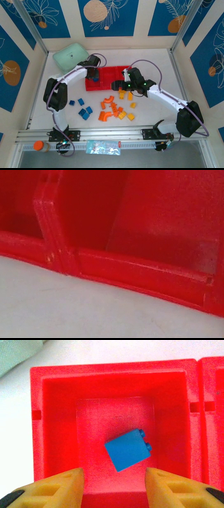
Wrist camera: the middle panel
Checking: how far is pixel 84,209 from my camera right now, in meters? Pixel 84,209 sits about 0.239 meters away.
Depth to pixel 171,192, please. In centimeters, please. Estimated at 26.1 centimeters.
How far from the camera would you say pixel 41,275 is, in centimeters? Looks like 30.0 centimeters.
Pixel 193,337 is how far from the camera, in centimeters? About 22.7 centimeters from the camera.
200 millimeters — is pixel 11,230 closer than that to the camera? no
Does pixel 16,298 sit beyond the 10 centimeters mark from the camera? yes
